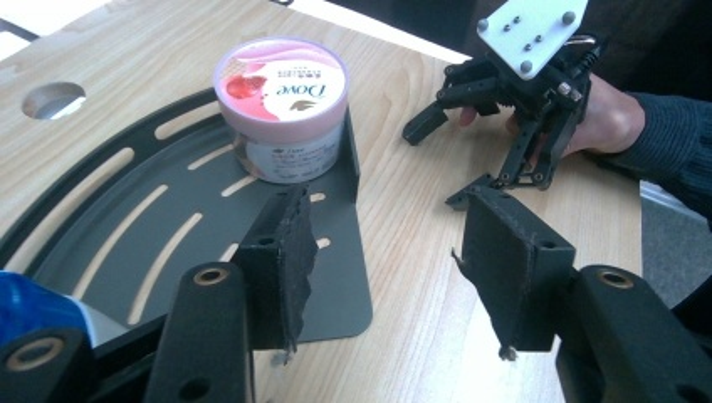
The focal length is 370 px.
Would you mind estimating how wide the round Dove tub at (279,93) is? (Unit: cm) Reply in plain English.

From the image, the width of the round Dove tub at (279,93) is estimated at 8.5 centimetres.

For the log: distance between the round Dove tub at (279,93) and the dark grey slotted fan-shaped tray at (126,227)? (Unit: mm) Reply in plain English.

The distance separating the round Dove tub at (279,93) and the dark grey slotted fan-shaped tray at (126,227) is roughly 149 millimetres.

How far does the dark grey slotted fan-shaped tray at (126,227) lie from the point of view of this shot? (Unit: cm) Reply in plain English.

The camera is separated from the dark grey slotted fan-shaped tray at (126,227) by 26.5 centimetres.

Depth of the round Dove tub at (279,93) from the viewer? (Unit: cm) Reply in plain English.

The round Dove tub at (279,93) lies at roughly 25.2 centimetres from the camera.

